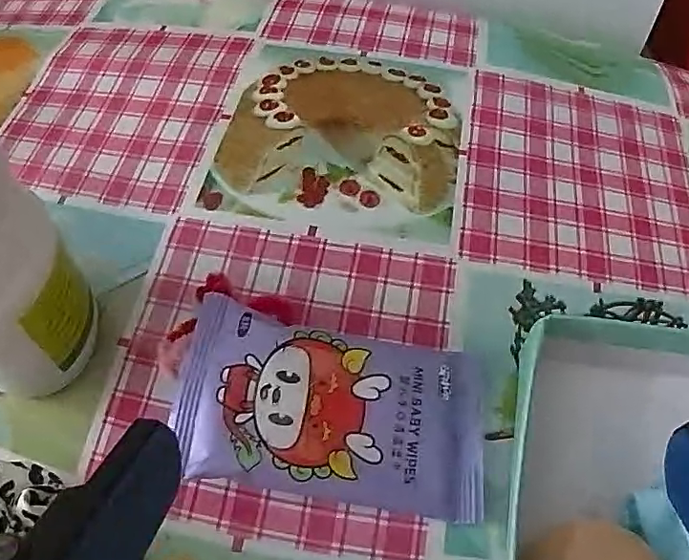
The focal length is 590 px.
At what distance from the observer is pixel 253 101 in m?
0.289

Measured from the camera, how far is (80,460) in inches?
7.73

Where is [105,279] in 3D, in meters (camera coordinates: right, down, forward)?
(-0.103, 0.000, 0.238)

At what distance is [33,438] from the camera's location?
0.200 metres

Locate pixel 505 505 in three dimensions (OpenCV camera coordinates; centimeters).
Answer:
(5.4, 7.9, 18.9)

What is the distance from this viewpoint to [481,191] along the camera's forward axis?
0.262 metres

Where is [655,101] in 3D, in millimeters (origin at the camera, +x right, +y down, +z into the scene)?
(180, -105, 298)

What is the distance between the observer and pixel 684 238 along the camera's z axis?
0.821ft

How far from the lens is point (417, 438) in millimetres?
189

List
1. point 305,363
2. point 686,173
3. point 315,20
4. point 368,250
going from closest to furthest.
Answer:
point 305,363 → point 368,250 → point 686,173 → point 315,20

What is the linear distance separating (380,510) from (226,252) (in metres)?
0.122

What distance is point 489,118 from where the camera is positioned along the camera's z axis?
0.938 ft

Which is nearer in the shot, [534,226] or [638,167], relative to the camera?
[534,226]

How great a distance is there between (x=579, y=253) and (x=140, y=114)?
22.7cm

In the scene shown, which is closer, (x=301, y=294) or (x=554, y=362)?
(x=554, y=362)

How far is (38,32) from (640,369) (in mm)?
390

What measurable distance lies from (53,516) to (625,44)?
427 mm

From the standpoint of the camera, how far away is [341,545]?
0.183 m

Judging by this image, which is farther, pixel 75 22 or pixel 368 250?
pixel 75 22

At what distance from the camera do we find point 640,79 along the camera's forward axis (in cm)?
30.7

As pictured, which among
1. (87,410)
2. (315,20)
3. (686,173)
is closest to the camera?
(87,410)

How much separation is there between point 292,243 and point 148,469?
0.514 feet

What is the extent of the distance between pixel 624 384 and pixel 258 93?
0.733 ft
